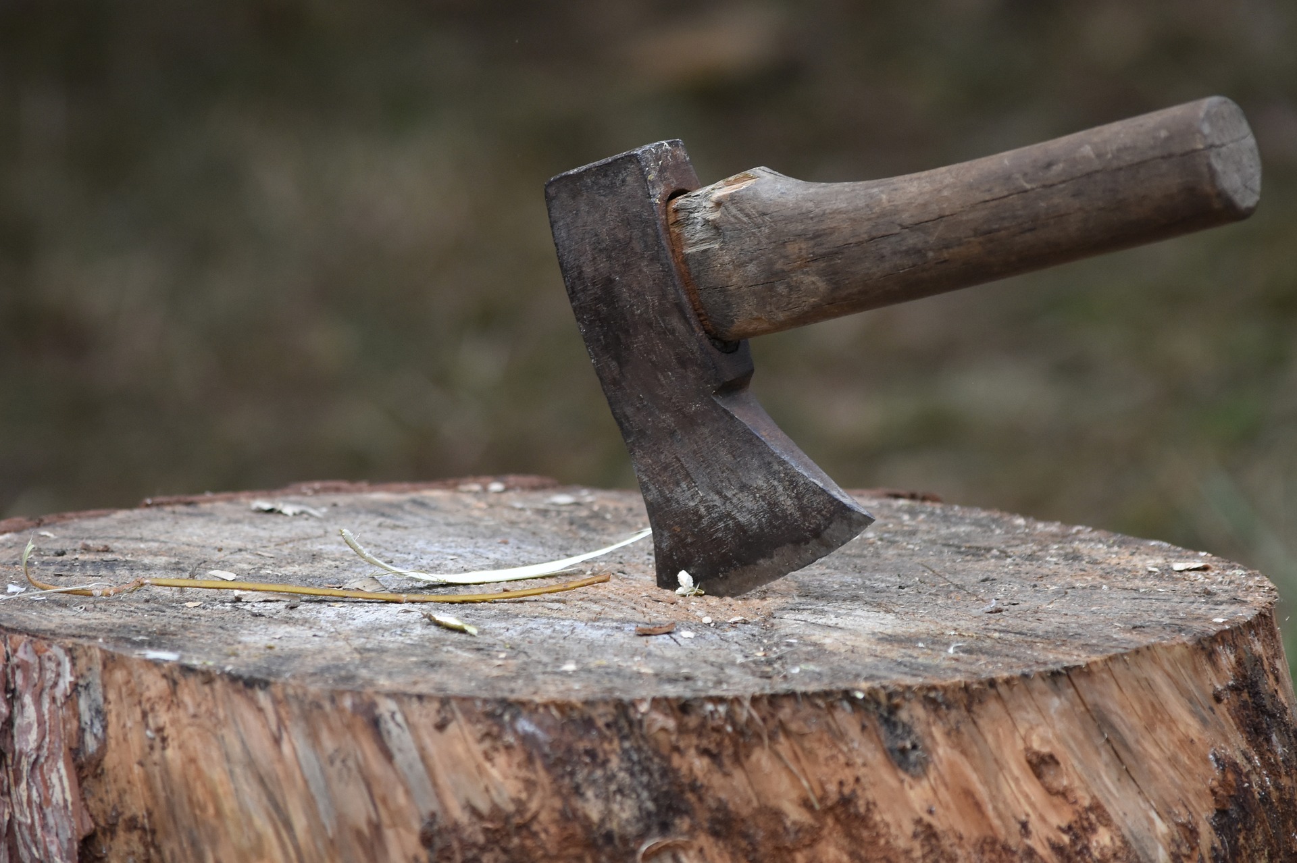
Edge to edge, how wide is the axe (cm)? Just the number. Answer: 12.9
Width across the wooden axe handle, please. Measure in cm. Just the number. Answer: 3.7
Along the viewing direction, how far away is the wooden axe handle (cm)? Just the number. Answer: 57.1
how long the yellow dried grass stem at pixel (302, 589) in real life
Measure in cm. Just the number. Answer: 20.4
